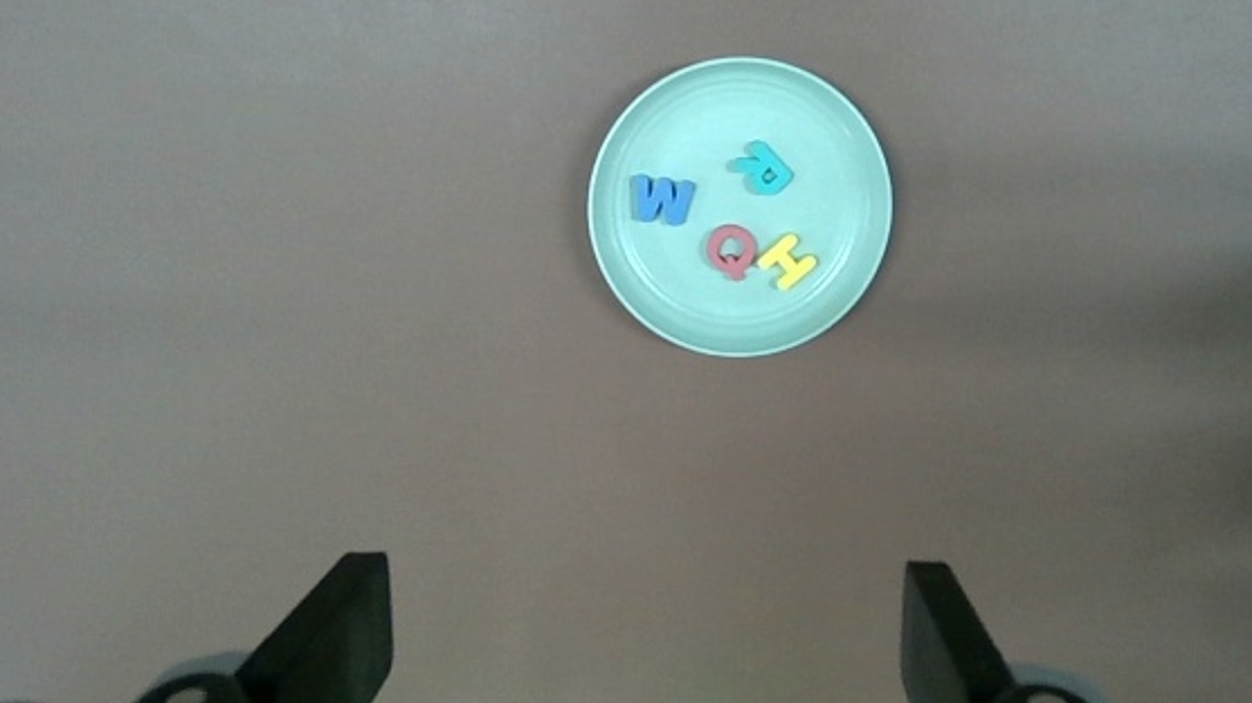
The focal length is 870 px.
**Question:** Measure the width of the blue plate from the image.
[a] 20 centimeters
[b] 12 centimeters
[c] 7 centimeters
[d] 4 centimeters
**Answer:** [a]

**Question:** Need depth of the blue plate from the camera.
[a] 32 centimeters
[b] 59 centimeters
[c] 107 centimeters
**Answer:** [b]

